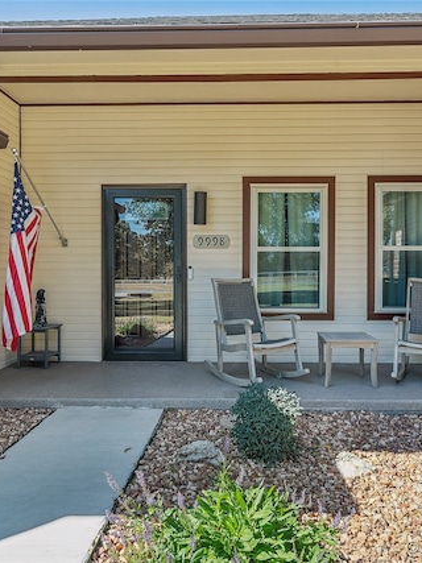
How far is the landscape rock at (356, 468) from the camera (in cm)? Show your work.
Opposite edges: (335, 467), (374, 467)
Real size ≈ 23.1 cm
Apparent size = 374 - 335 = 39 px
Focal length ≈ 480 px
Distance = focal length × real size / apparent size = 480 × 23.1 / 39 = 284.3 cm
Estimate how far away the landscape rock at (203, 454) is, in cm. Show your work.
Opposite edges: (178, 450), (224, 456)
Real size ≈ 29.1 cm
Apparent size = √((224 - 178)² + (456 - 450)²) = 46 px
Distance = focal length × real size / apparent size = 480 × 29.1 / 46 = 303.7 cm
